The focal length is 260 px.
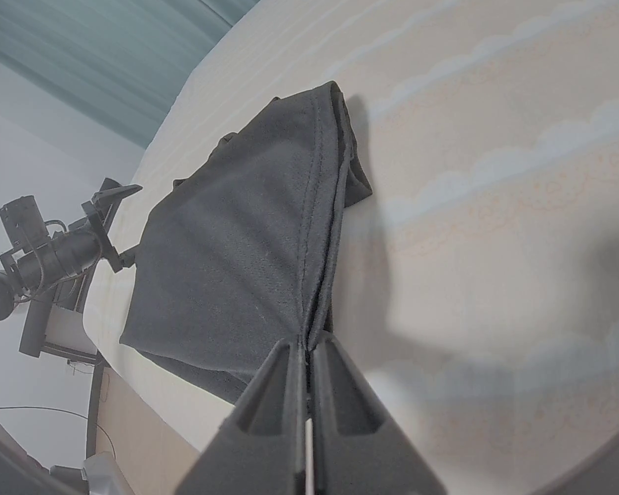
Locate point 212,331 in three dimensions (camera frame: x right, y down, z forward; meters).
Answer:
(-0.059, 0.052, 0.150)

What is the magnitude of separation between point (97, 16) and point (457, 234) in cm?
216.7

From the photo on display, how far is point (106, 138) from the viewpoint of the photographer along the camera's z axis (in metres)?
1.849

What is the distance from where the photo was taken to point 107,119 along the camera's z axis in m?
1.751

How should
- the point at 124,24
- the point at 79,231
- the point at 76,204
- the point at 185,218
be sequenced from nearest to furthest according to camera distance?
the point at 185,218, the point at 79,231, the point at 124,24, the point at 76,204

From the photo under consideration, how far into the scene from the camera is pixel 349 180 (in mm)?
127

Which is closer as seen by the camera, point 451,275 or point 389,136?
point 451,275

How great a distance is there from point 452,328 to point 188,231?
20.3cm

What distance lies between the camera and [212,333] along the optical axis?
0.488ft

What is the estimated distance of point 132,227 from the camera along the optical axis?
53.2cm

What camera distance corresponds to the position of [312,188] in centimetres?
13.1

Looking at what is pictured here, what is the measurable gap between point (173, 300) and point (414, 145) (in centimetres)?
19.9

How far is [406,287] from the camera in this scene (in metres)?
0.104

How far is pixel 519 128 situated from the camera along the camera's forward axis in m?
0.084

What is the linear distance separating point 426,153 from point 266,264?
100 millimetres

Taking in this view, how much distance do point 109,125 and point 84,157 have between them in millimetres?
395

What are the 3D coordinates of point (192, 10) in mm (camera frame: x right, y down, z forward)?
(-687, -1354, 1008)

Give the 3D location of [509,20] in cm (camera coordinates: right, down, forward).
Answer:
(12.3, -12.9, 9.1)

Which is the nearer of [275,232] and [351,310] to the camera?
[351,310]

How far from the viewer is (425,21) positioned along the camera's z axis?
13.5cm

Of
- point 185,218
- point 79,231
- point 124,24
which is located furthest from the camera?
point 124,24

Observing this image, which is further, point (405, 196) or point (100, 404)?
point (100, 404)

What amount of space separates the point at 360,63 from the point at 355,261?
15.9 cm
